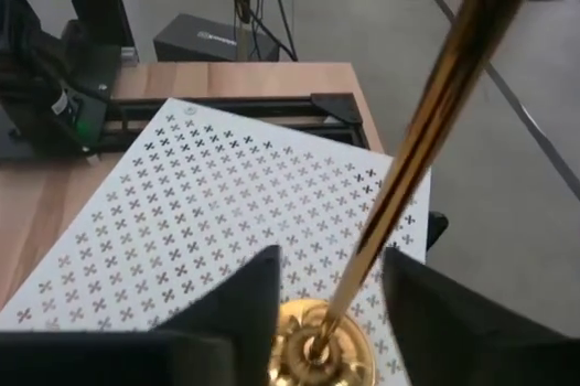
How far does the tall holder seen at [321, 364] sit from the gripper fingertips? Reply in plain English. The distance separating the tall holder seen at [321, 364] from the fingertips is 0.083 m.
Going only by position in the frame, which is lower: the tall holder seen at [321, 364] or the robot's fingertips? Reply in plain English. The tall holder seen at [321, 364] is lower in the frame.
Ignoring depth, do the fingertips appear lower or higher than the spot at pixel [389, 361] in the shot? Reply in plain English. The fingertips are higher in the shot.
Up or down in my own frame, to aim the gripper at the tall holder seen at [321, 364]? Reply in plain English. For pointing at the tall holder seen at [321, 364], the required vertical shift in the tool frame is down.
